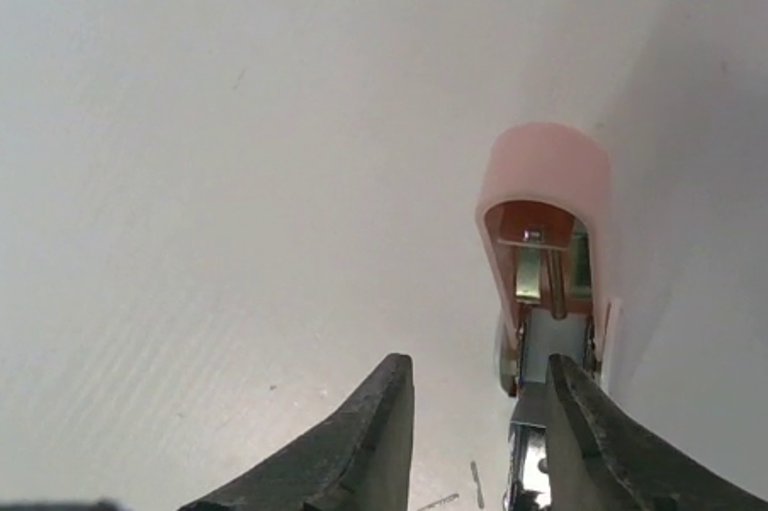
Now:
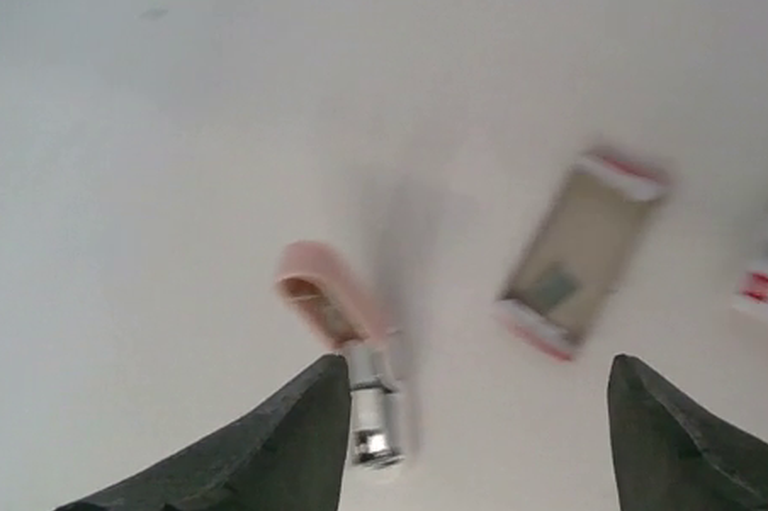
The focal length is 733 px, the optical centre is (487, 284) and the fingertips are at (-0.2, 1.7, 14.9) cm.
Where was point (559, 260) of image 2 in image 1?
out of view
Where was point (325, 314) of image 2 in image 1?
[516, 269]
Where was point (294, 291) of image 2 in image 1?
[513, 229]
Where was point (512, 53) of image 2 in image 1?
out of view
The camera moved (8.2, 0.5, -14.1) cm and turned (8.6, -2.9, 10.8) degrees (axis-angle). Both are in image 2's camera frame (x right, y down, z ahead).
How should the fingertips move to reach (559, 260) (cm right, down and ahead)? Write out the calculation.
Match in image 1: out of view, so can't triangulate
Depth ≈ 30.2 cm
Right of the camera = (x - centre x) * depth / focal length = (559 - 487) * 30.2 / 733 = 3.0 cm
Down from the camera = (y - centre y) * depth / focal length = (260 - 284) * 30.2 / 733 = -1.0 cm
Offset = (right, down, depth) - fingertips = (3.0, -1.0, 30.2) - (-0.2, 1.7, 14.9) = (3.2, -2.7, 15.3) cm
Between the fingers? no
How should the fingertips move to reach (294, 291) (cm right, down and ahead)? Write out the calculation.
Match in image 1: (513, 229)
Lens distortion: small
With the camera's turn undone = (513, 229) rotated by (-8.6, 2.9, -10.8) degrees = (550, 331)
Parallax in x = 550 - 294 = 256 px
Pixels from centre = 550 - 487 = 63 px
Depth = (focal length * move right - pixels from centre * move ahead) / parallax = (733 * 8.2 - 63 * (-14.1)) / 256 = (6010.6 - (-888.3)) / 256 = 6898.9 / 256 = 26.9 cm
Right of the camera = (x - centre x) * depth / focal length = (294 - 487) * 26.9 / 733 = -7.1 cm
Down from the camera = (y - centre y) * depth / focal length = (291 - 284) * 26.9 / 733 = 0.3 cm
Offset = (right, down, depth) - fingertips = (-7.1, 0.3, 26.9) - (-0.2, 1.7, 14.9) = (-6.9, -1.4, 12.0) cm
Between the fingers? no
